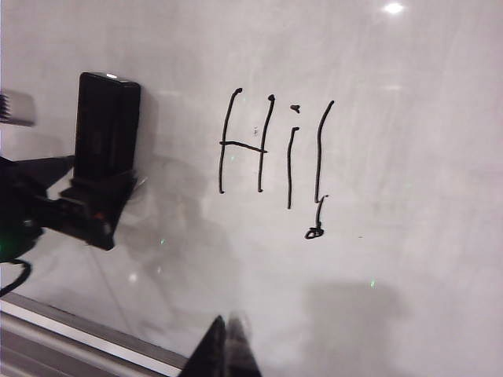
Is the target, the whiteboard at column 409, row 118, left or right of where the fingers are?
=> right
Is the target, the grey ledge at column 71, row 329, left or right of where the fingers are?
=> left
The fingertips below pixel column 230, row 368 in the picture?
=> no
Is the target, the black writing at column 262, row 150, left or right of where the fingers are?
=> right
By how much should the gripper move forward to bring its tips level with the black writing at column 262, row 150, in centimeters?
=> 22.3
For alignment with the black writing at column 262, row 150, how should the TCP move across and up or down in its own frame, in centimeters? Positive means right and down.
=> (1.0, 5.5)
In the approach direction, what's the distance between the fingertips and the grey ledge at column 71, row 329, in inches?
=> 8.7
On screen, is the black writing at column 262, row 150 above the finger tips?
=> yes
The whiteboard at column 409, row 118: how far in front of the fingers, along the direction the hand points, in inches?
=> 7.8
